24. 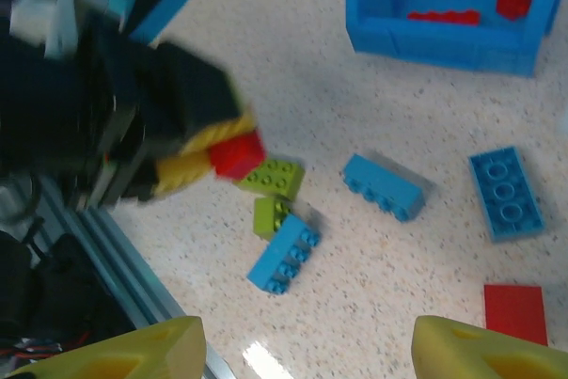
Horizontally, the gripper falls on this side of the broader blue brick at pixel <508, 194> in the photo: left
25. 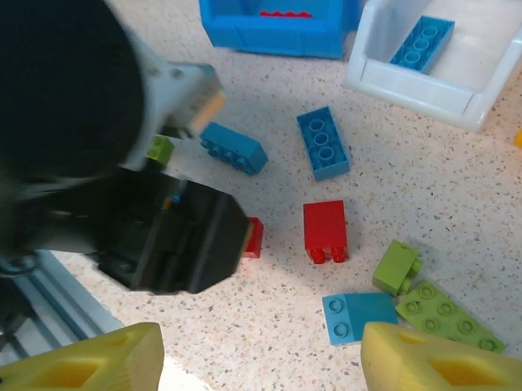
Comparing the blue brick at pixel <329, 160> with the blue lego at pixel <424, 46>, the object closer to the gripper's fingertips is the blue brick.
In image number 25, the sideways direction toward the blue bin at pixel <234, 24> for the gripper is left.
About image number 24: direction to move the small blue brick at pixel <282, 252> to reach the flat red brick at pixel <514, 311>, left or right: right
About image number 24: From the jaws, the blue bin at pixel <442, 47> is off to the right as seen in the photo.
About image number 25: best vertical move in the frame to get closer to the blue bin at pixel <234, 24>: up
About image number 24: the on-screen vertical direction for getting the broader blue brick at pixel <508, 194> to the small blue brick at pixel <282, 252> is down
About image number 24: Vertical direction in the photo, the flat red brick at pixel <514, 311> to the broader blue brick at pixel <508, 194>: up.
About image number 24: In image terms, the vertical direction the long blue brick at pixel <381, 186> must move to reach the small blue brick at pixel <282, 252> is down.
